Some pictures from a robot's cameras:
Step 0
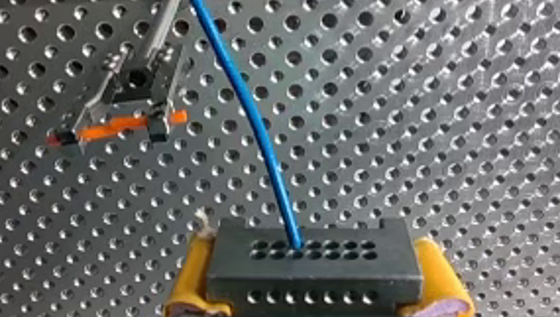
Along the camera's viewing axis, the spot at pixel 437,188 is 38.0 cm out.
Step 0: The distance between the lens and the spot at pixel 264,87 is 34.6 cm.
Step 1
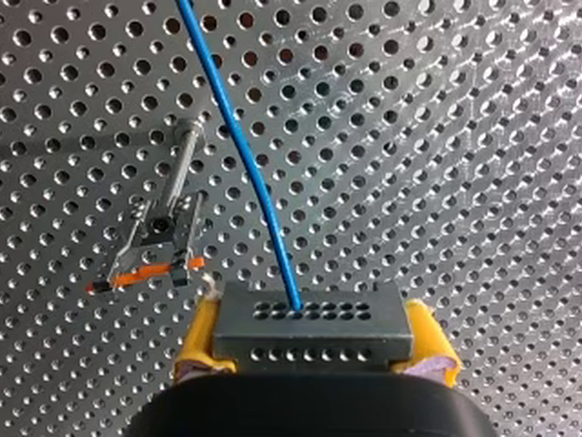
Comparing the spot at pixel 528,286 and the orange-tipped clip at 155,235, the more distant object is the spot at pixel 528,286.
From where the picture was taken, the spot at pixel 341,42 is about 31.1 cm away.
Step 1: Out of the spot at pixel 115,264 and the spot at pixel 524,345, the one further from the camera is the spot at pixel 524,345.
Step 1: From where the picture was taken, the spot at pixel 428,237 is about 36.9 cm away.
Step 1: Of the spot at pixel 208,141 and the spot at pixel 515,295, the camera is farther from the spot at pixel 515,295.
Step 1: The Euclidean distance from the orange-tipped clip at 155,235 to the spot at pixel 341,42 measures 16.1 cm.
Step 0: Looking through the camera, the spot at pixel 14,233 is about 38.3 cm away.
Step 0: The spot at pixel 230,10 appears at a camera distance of 32.0 cm.
